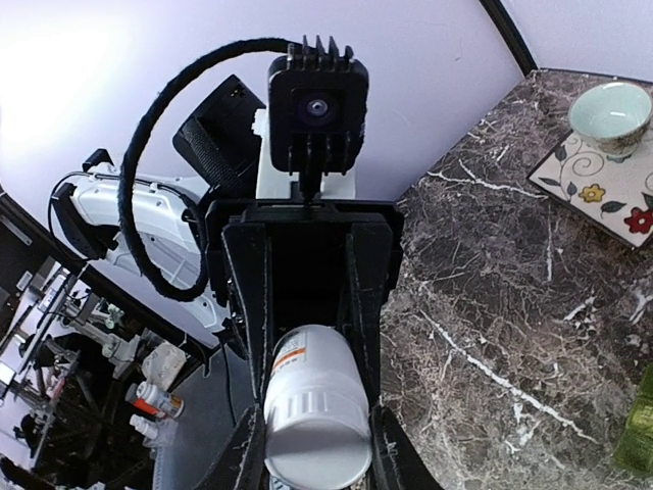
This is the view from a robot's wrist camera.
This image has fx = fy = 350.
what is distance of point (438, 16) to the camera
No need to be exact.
571 millimetres
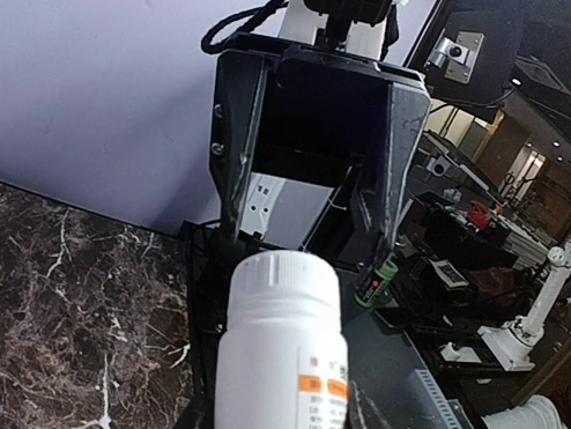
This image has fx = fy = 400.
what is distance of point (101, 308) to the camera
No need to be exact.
508 millimetres
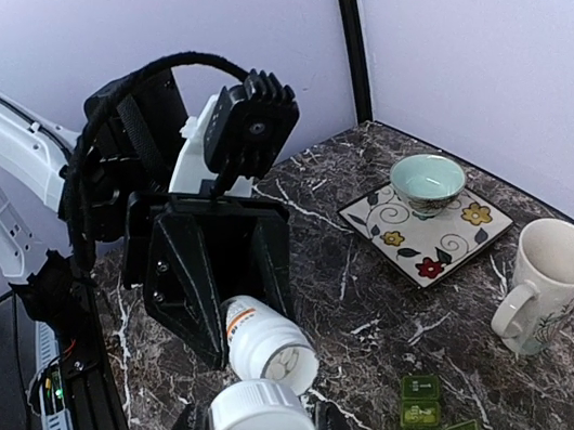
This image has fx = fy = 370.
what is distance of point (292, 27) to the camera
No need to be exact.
722 millimetres
